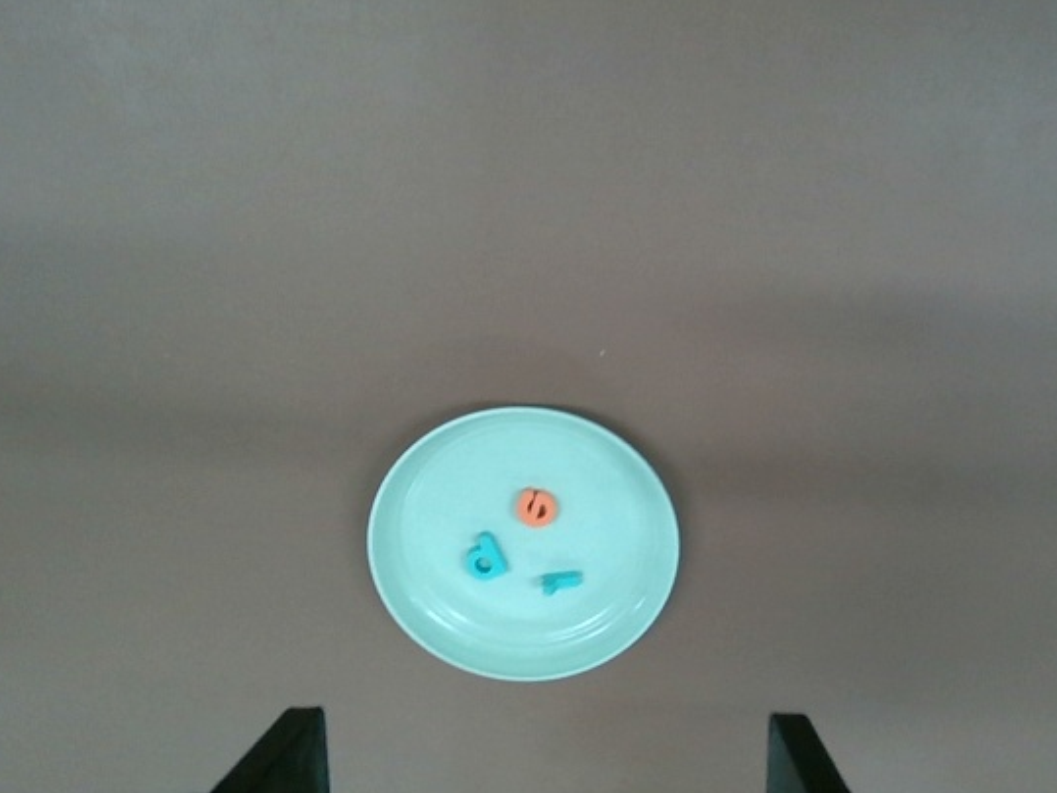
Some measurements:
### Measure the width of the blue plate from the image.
Just about 198mm.

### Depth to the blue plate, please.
Close to 502mm.

